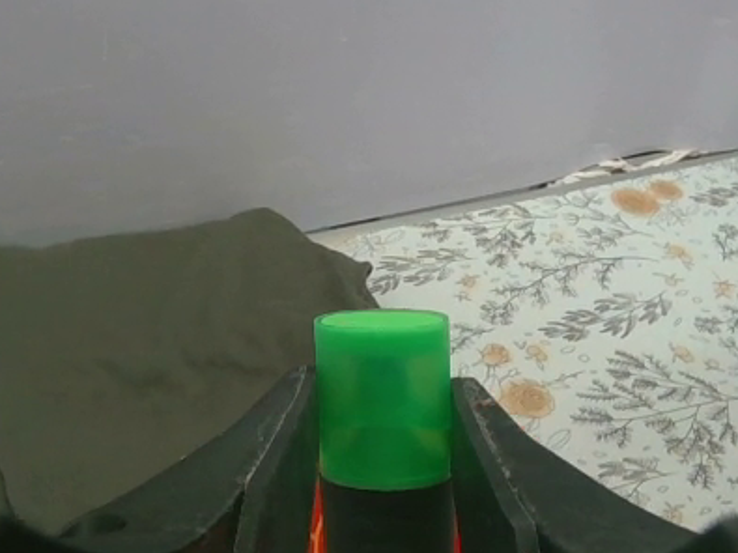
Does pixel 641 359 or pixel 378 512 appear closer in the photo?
pixel 378 512

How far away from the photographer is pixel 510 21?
0.538 m

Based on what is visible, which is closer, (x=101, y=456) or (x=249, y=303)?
(x=101, y=456)

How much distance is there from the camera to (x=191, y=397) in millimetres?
372

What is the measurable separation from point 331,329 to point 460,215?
0.447 metres

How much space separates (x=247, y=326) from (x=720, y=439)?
0.920 ft

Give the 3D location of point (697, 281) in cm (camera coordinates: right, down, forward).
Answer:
(24.2, 0.4, 53.1)

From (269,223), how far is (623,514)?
42.9 cm

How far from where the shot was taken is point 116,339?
394mm

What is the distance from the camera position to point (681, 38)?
62.3 cm

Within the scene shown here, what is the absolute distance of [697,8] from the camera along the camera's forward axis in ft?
1.996

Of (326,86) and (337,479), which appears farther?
(326,86)

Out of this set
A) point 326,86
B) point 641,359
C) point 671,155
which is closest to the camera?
point 641,359

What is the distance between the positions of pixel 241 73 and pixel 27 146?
136 millimetres

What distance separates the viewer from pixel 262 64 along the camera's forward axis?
18.74 inches

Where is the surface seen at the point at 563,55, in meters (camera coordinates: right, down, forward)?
(0.154, -0.175, 0.579)

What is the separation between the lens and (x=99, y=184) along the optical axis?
1.554 feet

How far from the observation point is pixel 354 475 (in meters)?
0.128

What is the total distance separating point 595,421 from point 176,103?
1.051 ft

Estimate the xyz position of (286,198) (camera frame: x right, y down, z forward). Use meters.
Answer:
(-0.060, -0.056, 0.542)

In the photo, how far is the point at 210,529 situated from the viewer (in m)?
0.070

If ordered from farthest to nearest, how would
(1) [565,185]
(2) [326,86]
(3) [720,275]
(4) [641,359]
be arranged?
1. (1) [565,185]
2. (3) [720,275]
3. (2) [326,86]
4. (4) [641,359]

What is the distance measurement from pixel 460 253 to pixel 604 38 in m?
0.219
